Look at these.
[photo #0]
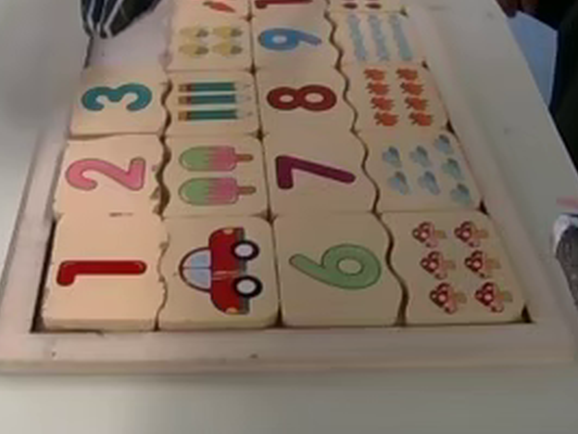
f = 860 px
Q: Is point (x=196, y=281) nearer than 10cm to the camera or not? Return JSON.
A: {"answer": false}
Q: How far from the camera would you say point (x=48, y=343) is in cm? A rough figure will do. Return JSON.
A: {"answer_cm": 20}
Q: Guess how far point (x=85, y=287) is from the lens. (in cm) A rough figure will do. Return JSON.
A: {"answer_cm": 21}
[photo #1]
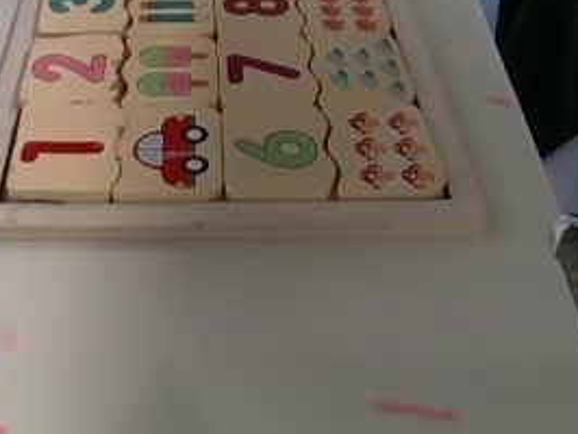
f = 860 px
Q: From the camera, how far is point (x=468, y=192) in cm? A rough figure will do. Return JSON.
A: {"answer_cm": 23}
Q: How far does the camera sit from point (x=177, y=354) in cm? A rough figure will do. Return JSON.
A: {"answer_cm": 19}
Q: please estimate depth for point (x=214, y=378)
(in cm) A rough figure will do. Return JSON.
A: {"answer_cm": 19}
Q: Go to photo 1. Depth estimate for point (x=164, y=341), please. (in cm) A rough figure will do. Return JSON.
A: {"answer_cm": 19}
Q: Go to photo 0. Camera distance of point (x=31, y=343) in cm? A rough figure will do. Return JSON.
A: {"answer_cm": 20}
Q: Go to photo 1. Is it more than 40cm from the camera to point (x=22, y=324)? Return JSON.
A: {"answer": false}
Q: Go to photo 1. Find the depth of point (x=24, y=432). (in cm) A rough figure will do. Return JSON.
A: {"answer_cm": 17}
